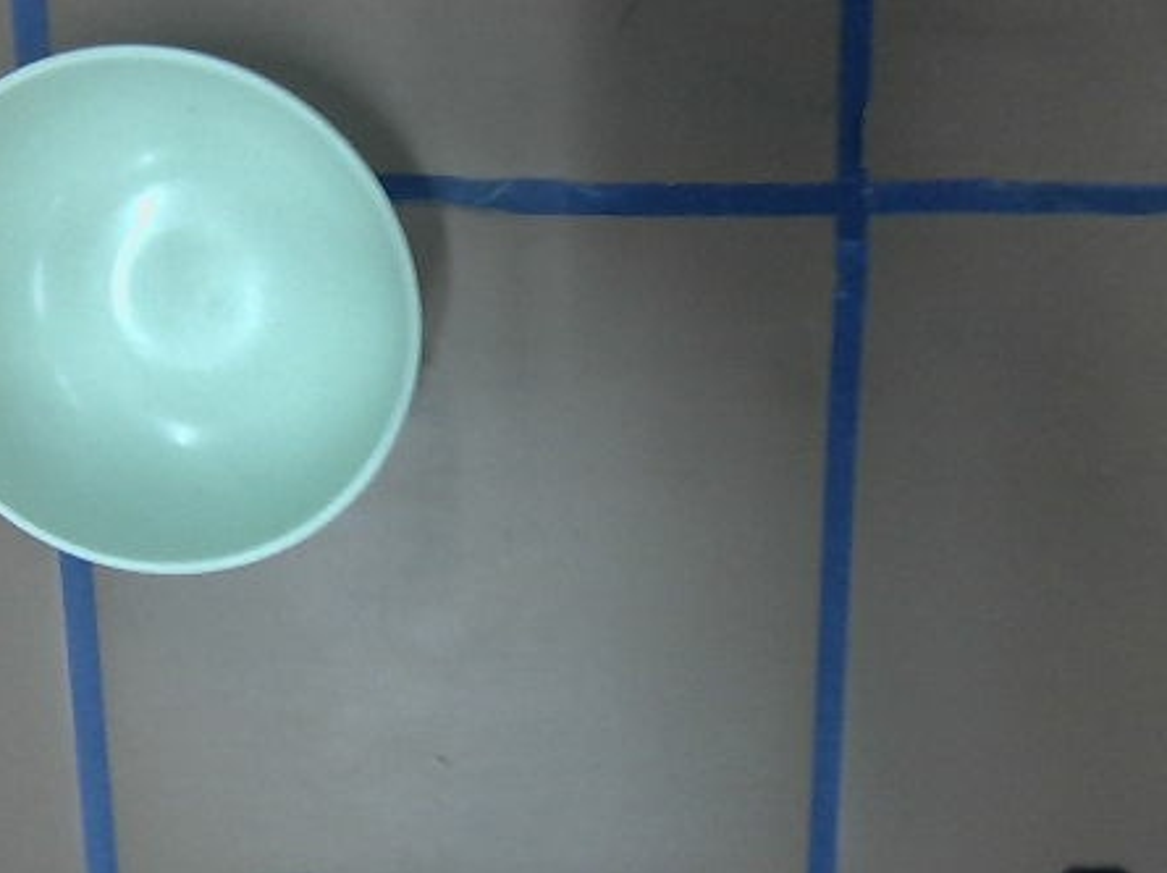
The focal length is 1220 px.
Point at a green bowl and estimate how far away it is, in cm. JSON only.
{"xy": [156, 313], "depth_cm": 36.0}
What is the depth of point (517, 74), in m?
0.360
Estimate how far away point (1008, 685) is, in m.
0.413
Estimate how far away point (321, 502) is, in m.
0.332
